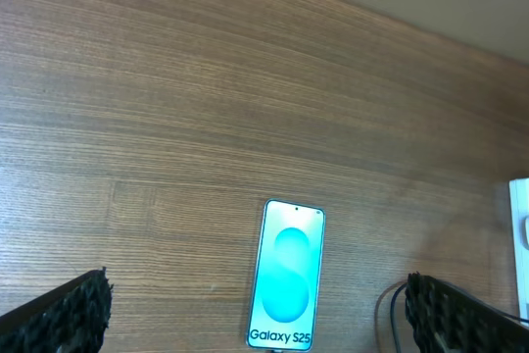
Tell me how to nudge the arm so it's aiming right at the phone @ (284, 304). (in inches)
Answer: 0.8 inches right and 7.2 inches down.
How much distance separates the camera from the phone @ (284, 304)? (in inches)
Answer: I'd estimate 12.6 inches.
